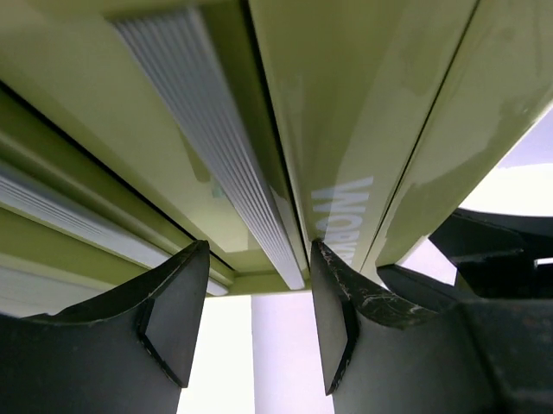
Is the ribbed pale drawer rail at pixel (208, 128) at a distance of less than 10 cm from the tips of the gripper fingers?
Yes
